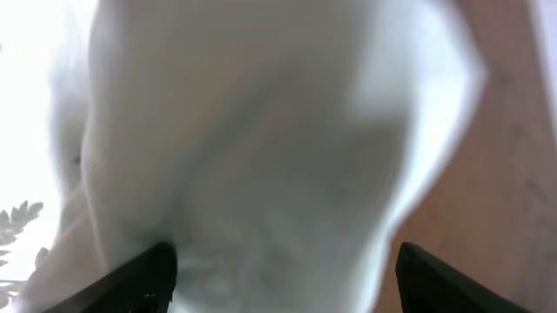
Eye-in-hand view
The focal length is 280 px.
- Quick check: how far is the spot at x=1, y=103 from the spot at x=69, y=164 in centimeters? Number only.
= 4
- The spot at x=71, y=69 is how far from the camera in centimeters? Number only.
= 13
- Which object, the spot at x=471, y=255 or the spot at x=16, y=76, has more distance to the camera?
= spot at x=471, y=255
- Okay, how far behind the spot at x=534, y=176 does the spot at x=536, y=285 sit in centimeters? Number only.
= 9
- Tell me the distance between the camera and the spot at x=69, y=164. Measure in centimeters. Number only.
= 13
